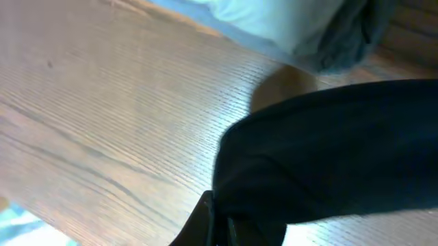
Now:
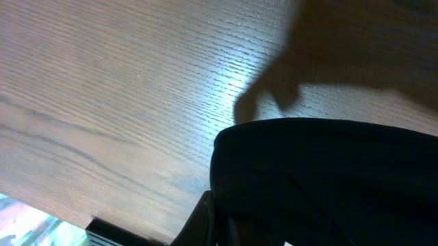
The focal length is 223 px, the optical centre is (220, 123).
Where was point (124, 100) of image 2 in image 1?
[168, 145]
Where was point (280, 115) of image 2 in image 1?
hidden
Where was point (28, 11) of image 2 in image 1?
[106, 74]
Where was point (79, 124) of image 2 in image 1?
[124, 162]
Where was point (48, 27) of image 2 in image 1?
[118, 86]
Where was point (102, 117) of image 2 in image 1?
[146, 158]
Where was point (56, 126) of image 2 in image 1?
[104, 161]
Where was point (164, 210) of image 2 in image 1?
out of view
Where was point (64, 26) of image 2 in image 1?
[131, 86]
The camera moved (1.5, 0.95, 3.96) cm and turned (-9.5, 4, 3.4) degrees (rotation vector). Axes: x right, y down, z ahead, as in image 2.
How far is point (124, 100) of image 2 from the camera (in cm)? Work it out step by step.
In image 1: (168, 145)
Lens distortion: small
Without the rotation = (168, 145) rotated by (9.5, -4, -3.4) degrees = (152, 112)
Shift in x = 152 - 124 = 28 px
Pixels from centre = 152 - 220 = -68 px
Depth = (focal length * move right - pixels from centre * move ahead) / shift = (223 * 1.5 - (-68) * 3.96) / 28 = (334.5 - (-269.28)) / 28 = 603.78 / 28 = 21.6 cm
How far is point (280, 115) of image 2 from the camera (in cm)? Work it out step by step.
In image 1: hidden, so can't triangulate
Estimated depth: about 17.8 cm
